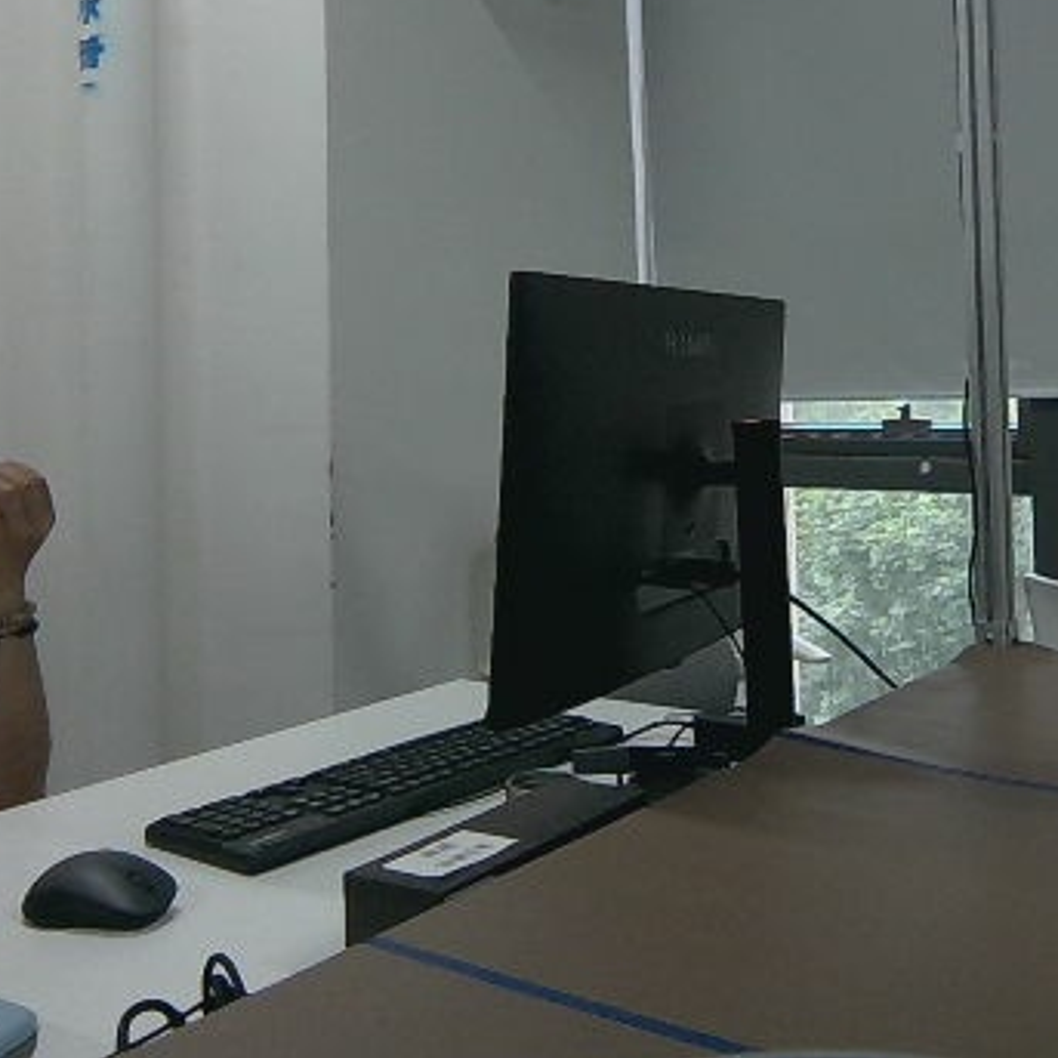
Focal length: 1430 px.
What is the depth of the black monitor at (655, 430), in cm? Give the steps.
True size ≈ 31.1 cm
Endpoints: (643, 674), (662, 289)
Size in the image = √((662 − 643)² + (674 − 289)²) = 385 px
Depth = focal length × true size ÷ size in the image = 1430 × 31.1 ÷ 385 = 115.5 cm
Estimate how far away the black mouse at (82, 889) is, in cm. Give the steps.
True size ≈ 9.9 cm
Endpoints: (29, 889), (174, 889)
Size in the image = 174 − 29 = 145 px
Depth = focal length × true size ÷ size in the image = 1430 × 9.9 ÷ 145 = 97.6 cm
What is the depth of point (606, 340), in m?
1.08
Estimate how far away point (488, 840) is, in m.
0.95
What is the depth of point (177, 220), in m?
2.43
